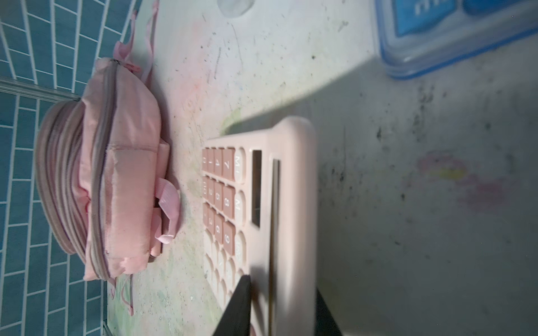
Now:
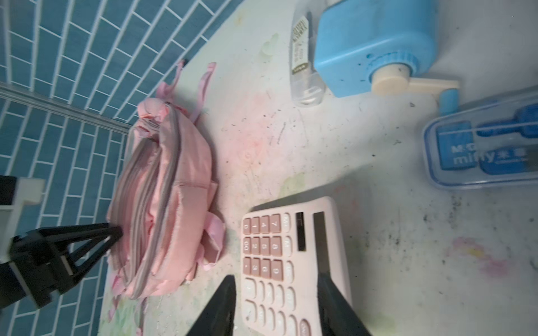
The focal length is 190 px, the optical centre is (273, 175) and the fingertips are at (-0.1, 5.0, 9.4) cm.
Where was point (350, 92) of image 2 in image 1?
out of view
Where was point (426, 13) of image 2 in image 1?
out of view
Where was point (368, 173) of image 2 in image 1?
[307, 86]
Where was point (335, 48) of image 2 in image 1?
out of view
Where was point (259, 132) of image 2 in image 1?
[198, 70]
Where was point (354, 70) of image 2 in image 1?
out of view
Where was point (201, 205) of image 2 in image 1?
[146, 171]
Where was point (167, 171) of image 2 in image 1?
[96, 133]
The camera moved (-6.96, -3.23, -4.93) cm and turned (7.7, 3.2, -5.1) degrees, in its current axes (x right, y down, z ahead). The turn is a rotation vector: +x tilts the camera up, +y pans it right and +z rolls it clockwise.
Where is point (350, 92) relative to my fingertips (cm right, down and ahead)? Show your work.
Match in image 1: out of view, so can't triangulate
Estimated depth ≈ 19.2 cm
Right of the camera ≈ 7.8 cm
Down from the camera ≈ -7.9 cm
From the fingertips = (right, down, depth) - fingertips = (7.8, -7.9, 19.2) - (-0.1, 5.0, 9.4) = (7.9, -12.9, 9.8) cm
Between the fingers? no
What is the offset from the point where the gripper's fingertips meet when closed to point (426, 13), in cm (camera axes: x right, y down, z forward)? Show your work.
Match in image 1: out of view, so can't triangulate
Estimated depth ≈ 12.7 cm
Right of the camera ≈ 10.2 cm
Down from the camera ≈ -10.3 cm
From the fingertips = (right, down, depth) - fingertips = (10.2, -10.3, 12.7) - (-0.1, 5.0, 9.4) = (10.3, -15.3, 3.3) cm
Between the fingers? no
